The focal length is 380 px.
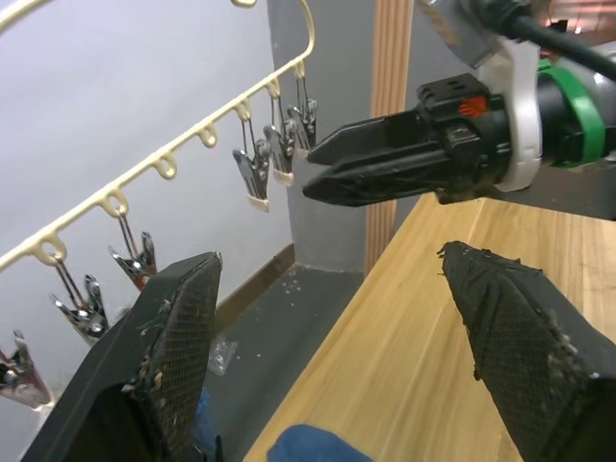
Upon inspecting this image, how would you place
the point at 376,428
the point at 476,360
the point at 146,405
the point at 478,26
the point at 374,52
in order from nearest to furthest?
the point at 146,405 → the point at 476,360 → the point at 478,26 → the point at 376,428 → the point at 374,52

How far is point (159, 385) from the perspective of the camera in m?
0.06

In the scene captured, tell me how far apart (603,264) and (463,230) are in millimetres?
159

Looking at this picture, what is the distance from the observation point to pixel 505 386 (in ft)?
0.25

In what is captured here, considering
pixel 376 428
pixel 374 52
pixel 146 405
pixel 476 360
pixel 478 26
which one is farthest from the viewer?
pixel 374 52

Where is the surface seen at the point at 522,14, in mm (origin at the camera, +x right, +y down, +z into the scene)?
(76, -75, 132)

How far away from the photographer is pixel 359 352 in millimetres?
364

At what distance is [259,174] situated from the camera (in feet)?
0.85

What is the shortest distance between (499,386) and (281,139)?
218 mm

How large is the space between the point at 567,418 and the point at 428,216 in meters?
0.51

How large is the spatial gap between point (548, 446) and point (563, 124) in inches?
6.21

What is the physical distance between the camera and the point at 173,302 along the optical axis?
0.07 metres

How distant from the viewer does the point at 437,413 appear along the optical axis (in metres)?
0.31

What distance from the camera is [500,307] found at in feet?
0.26

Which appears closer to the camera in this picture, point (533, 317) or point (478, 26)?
point (533, 317)

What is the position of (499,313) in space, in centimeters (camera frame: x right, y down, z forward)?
(4.0, 1.8, 7.8)

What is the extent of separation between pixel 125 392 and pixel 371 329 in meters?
0.35

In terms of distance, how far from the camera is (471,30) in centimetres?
15.0

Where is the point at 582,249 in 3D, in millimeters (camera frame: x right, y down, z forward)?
(340, 26, 462)

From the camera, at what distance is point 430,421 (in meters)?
0.30

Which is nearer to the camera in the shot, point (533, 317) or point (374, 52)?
point (533, 317)

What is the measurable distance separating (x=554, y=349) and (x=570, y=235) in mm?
517

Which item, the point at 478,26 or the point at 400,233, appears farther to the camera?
the point at 400,233
